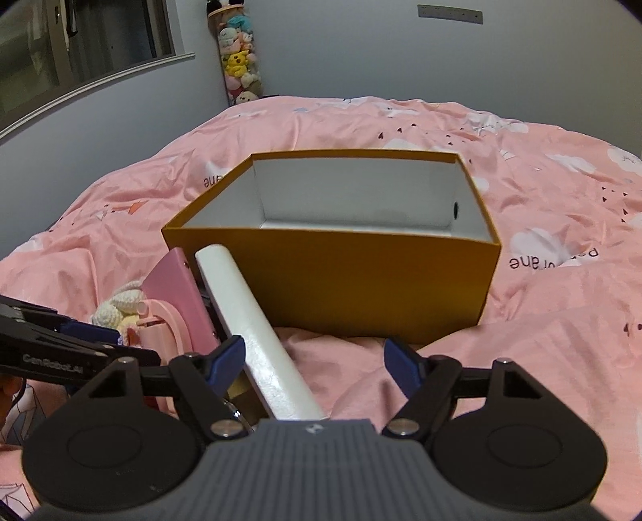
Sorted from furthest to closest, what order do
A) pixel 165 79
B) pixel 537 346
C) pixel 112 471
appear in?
pixel 165 79 → pixel 537 346 → pixel 112 471

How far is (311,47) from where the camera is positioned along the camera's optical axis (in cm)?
166.9

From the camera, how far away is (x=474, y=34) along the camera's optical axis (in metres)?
1.249

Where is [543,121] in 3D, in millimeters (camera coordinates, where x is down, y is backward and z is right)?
(-1013, -1416, 1550)

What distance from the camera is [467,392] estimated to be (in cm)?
7.7

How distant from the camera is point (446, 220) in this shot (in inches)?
15.62

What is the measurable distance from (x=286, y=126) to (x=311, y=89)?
5.406ft

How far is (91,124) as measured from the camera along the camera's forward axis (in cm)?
103.3

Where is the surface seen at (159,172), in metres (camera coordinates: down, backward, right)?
(-0.209, -0.553, -0.336)

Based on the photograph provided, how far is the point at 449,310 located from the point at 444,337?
2.3 centimetres

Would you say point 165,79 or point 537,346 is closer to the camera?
point 537,346

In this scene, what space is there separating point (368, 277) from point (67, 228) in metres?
0.558

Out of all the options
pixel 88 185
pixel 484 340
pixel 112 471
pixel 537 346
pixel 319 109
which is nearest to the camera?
pixel 112 471

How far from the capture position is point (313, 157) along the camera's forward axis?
15.98 inches

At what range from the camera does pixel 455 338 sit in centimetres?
21.6

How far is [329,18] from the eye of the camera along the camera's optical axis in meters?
1.480

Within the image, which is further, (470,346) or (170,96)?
(170,96)

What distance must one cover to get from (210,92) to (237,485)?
90.09 inches

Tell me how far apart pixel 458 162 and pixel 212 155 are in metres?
0.441

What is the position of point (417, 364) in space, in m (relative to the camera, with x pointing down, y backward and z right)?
(0.034, -0.098, 0.036)

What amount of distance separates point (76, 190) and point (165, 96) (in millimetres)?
807

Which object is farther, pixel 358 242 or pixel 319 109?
pixel 319 109

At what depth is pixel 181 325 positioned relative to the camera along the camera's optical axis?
0.721 feet
